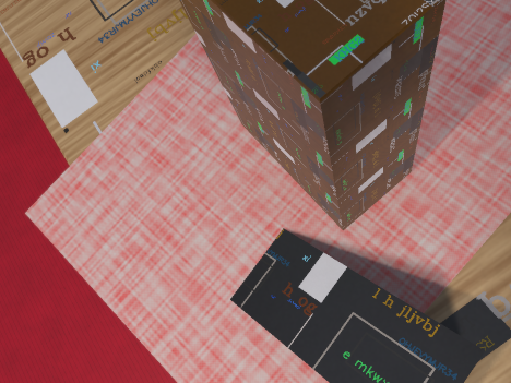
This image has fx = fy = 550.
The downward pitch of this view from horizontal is 69°.
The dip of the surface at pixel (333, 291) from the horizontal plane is 24°.
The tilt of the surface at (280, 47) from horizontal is 0°.
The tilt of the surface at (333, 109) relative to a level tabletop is 90°.
